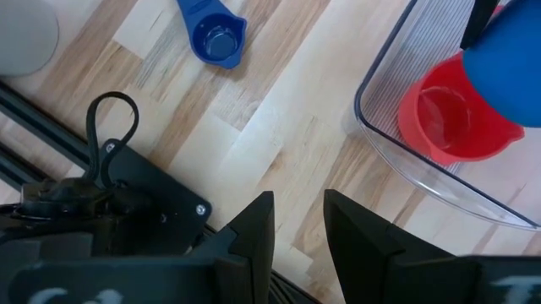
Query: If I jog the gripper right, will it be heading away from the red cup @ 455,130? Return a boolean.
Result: False
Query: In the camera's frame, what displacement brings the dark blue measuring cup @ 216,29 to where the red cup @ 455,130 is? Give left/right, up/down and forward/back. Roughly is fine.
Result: Right 23 cm, down 11 cm, back 2 cm
